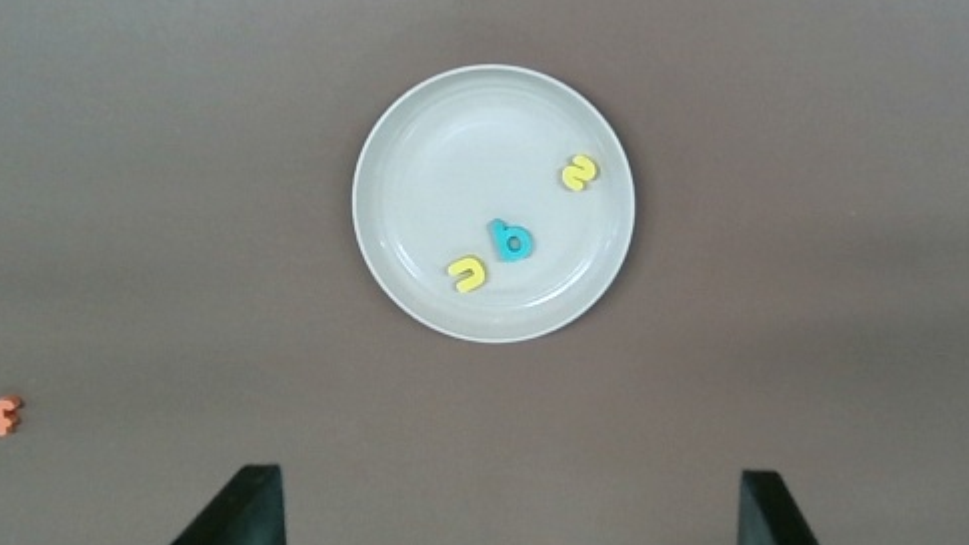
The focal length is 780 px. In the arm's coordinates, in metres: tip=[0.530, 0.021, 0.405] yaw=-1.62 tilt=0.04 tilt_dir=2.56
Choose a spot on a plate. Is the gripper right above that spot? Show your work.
Plate: pixel (491, 191)
Where the gripper would land: (561, 202)
Error right in the image ≈ -0.050 m
Error up in the image ≈ 0.009 m
Image right, in the arm's axes = (cos(yaw), sin(yaw)) = (cos(-1.62), sin(-1.62)) = (-0.049, -0.999)
Image up, in the arm's axes = (-sin(yaw), cos(yaw)) = (0.999, -0.049)
Move = error right · image right + error up · image up = -0.050 · (-0.049, -0.999) + 0.009 · (0.999, -0.049) = (0.011, 0.050) m
New position = tip + move = (0.530, 0.021) + (0.011, 0.050) = (0.541, 0.071) m
Length of the move = √(0.011² + 0.050²) = 0.051 m
Lined up (within 0.02 m)? 0.051 ≥ 0.02, so no
